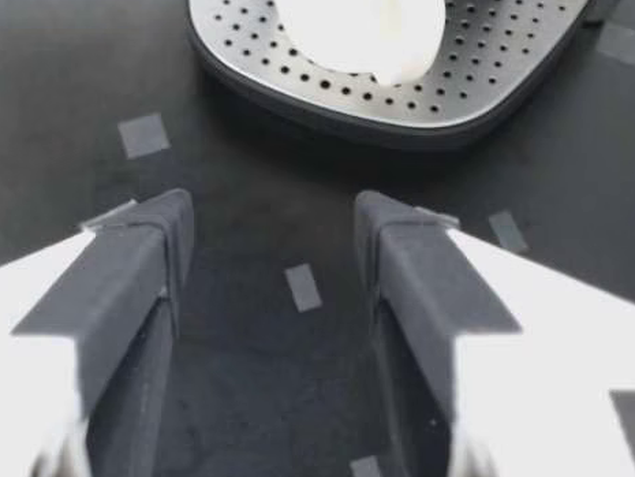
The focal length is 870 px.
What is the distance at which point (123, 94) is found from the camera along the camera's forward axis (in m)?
0.390

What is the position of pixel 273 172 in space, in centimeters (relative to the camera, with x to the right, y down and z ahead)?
(-1.9, -2.8, 37.7)

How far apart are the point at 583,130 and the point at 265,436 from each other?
0.637 ft

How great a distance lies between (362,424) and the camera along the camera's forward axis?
33.4cm

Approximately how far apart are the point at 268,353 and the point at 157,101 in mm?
128

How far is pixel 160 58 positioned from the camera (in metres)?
0.399

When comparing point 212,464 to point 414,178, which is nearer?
point 212,464

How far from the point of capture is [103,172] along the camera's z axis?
0.373m

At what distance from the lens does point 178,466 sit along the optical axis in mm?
325

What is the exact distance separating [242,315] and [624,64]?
212 mm

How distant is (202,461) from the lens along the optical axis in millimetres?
326

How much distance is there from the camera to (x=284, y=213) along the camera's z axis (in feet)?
1.211

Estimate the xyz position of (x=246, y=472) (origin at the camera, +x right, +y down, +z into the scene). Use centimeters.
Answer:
(-2.6, 8.7, 32.5)

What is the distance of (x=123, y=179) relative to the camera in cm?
37.3

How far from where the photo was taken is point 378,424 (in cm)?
33.4

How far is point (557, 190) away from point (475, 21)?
80 millimetres

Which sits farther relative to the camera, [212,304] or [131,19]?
[131,19]

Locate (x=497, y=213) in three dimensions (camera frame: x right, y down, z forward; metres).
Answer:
(0.076, -0.010, 0.373)

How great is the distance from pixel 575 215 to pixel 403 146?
0.261 ft

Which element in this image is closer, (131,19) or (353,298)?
(353,298)

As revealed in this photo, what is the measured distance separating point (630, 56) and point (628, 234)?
9.2cm
